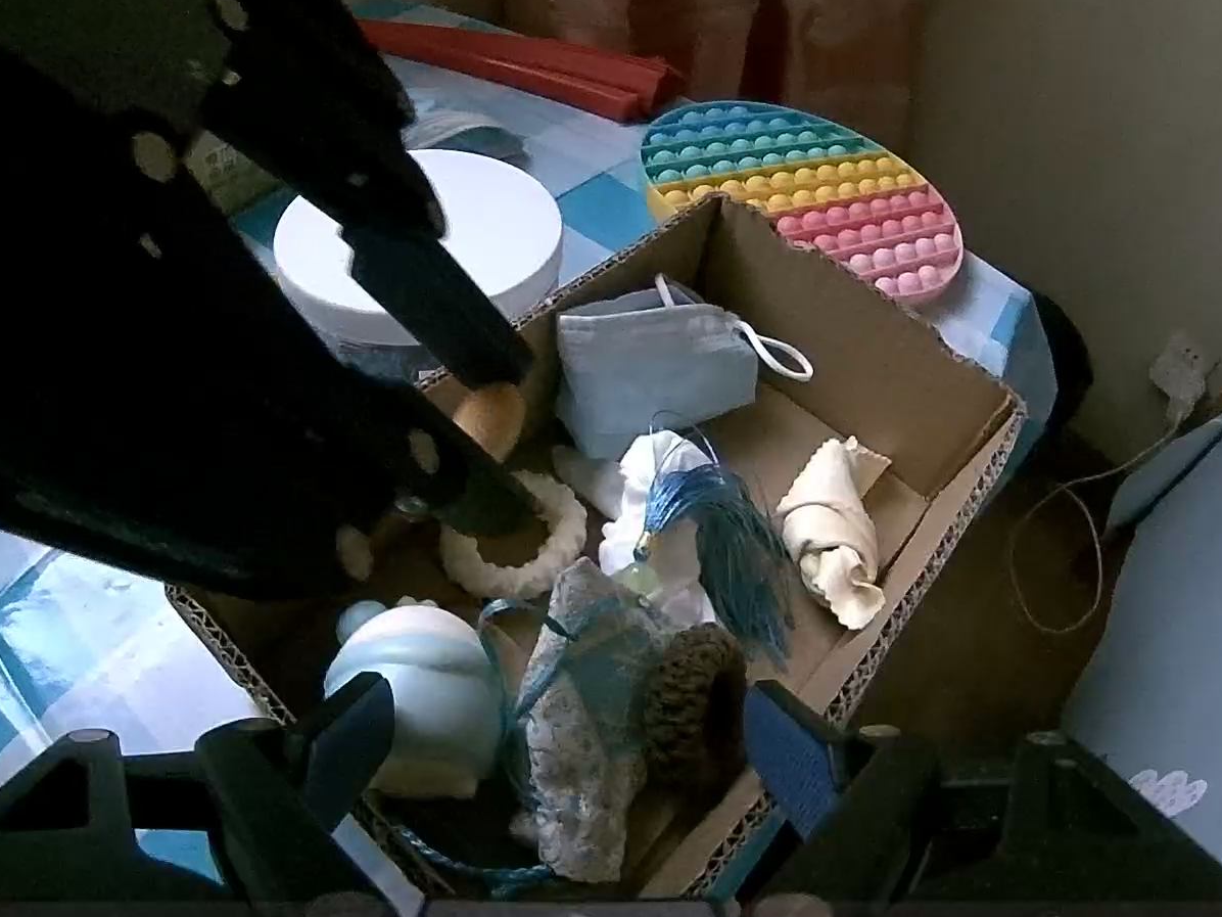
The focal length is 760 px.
<question>If the cardboard box near (890, 387) were knocked straight sideways toward the farther of the photo's left and right edges, which edge would it head for, right or left?
(A) right (B) left</question>
<answer>B</answer>
<question>If the image were flipped top to bottom before planning, on which side, right or left, would the cardboard box near (890, 387) appear?
(A) left (B) right</question>
<answer>B</answer>
